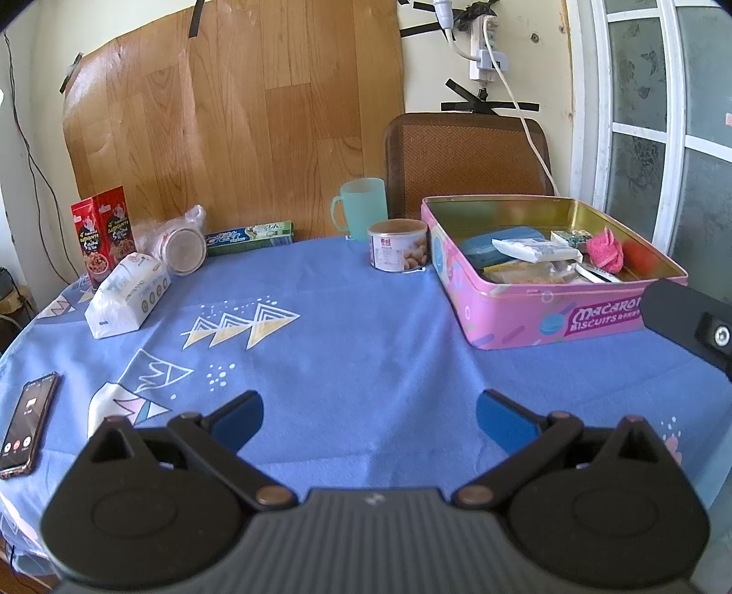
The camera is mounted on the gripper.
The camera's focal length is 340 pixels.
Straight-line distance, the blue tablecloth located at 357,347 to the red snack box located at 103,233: 50 centimetres.
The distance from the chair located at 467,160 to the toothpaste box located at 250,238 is 44 centimetres.
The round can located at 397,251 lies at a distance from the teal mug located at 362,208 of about 17 centimetres.
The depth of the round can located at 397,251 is 44 centimetres.
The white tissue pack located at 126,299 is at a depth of 35 centimetres.
